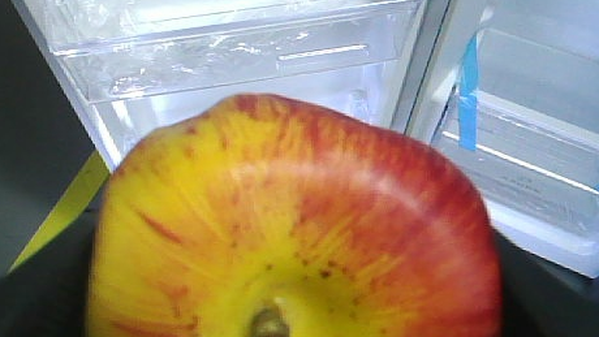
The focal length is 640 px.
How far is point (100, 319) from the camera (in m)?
0.094
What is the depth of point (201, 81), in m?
0.532
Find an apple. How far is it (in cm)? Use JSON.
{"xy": [296, 275], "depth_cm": 9.5}
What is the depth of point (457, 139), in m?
1.017
